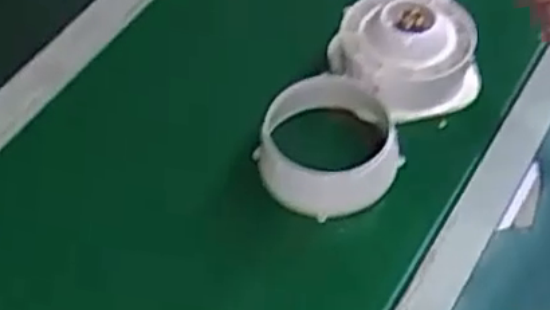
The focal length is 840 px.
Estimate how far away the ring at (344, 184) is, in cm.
76.3
